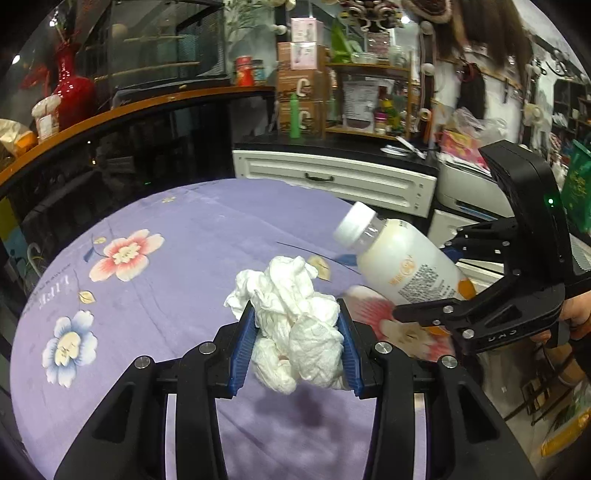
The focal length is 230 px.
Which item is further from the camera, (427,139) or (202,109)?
(202,109)

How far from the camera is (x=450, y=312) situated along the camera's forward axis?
12.0cm

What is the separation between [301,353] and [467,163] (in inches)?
28.53

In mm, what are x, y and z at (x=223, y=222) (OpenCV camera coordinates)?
(-133, -47, 399)

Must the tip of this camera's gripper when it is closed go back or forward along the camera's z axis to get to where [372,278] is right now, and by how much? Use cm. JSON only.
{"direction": "forward", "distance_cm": 3.1}

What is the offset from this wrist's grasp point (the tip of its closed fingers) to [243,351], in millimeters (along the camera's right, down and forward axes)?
(-21, 7, -49)

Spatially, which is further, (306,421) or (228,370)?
(306,421)

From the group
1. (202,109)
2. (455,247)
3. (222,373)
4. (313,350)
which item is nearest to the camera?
(222,373)

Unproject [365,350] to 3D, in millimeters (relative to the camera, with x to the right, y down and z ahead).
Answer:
(27, 40, 78)

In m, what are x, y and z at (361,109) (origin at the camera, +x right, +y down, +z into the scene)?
(0.259, -0.546, 0.752)

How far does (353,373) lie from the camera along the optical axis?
72 millimetres

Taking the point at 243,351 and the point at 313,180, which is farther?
the point at 313,180

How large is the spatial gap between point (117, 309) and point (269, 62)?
124.0 cm

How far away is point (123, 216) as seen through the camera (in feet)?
1.495

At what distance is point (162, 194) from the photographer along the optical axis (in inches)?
21.30

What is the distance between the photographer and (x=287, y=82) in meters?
0.835

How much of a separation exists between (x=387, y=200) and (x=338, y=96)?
0.529 metres

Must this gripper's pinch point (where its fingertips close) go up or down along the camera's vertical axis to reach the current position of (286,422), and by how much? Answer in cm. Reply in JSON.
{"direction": "down", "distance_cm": 10.9}

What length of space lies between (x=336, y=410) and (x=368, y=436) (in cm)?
3.8

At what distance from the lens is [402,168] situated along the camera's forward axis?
63.8 cm

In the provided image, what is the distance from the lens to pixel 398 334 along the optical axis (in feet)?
0.690

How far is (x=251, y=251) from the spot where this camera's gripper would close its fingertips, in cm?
21.1

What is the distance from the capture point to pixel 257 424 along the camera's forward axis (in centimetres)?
14.4

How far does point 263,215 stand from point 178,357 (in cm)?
28.5

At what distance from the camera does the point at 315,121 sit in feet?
2.989

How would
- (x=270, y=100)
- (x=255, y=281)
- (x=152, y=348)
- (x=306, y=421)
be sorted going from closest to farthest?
(x=255, y=281)
(x=306, y=421)
(x=152, y=348)
(x=270, y=100)

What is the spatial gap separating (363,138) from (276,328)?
3.032ft
